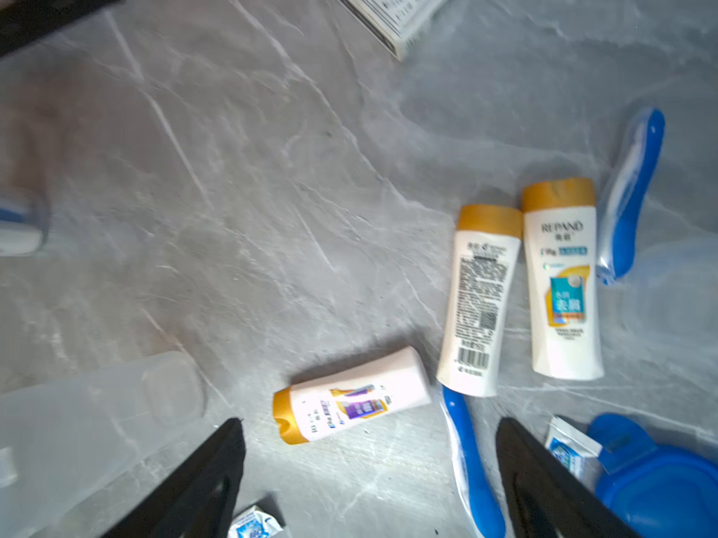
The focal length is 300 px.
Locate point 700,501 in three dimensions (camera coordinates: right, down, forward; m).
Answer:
(0.208, 0.132, 0.179)

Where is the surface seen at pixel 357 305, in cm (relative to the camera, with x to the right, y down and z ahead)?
(0.0, 2.7, 24.5)

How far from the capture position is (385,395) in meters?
0.210

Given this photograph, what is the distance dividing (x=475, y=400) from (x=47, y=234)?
17.49 inches

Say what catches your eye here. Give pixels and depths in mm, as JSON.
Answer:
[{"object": "toothbrush", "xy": [467, 447], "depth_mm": 211}]

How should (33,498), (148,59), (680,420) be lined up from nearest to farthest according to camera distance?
(33,498) < (680,420) < (148,59)

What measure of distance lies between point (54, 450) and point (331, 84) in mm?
285

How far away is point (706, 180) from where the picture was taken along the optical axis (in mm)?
186

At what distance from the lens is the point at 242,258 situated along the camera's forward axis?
27.1cm

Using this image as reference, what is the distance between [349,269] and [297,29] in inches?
7.92

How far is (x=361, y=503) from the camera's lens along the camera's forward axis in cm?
24.2

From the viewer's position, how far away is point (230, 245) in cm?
27.4

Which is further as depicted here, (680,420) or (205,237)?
(205,237)

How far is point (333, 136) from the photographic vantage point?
252mm

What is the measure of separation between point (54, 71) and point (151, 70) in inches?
5.06

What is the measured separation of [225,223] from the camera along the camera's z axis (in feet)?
0.905

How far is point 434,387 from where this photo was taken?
0.752 feet

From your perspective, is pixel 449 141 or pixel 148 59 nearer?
pixel 449 141
